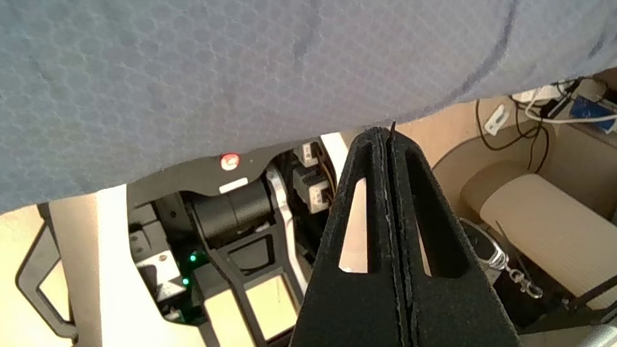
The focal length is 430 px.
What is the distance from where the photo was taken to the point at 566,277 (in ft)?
3.618

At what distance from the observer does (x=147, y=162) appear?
8.52 inches

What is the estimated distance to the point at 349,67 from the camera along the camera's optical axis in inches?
8.69

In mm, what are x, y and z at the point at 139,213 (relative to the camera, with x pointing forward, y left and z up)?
(640, 241, -56)

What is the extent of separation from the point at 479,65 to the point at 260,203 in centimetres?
52.0

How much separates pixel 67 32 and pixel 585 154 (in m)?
1.551

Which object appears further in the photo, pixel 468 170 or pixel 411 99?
pixel 468 170

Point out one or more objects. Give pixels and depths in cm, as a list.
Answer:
- overhanging bed cover [188, 45]: 17.1 cm

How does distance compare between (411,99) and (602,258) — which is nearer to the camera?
(411,99)

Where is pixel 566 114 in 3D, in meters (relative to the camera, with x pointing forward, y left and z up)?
(1.386, -0.883, 0.203)

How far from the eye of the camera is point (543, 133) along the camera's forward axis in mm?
1406

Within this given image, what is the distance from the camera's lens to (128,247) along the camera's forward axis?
0.615 m

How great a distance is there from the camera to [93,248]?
59.3 cm

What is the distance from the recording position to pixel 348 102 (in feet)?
0.804

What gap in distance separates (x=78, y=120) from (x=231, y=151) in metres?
0.090

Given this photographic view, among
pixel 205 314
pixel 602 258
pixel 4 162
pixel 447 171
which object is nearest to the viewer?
pixel 4 162

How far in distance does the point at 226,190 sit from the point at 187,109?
0.471 m

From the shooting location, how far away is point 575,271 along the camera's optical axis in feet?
3.536
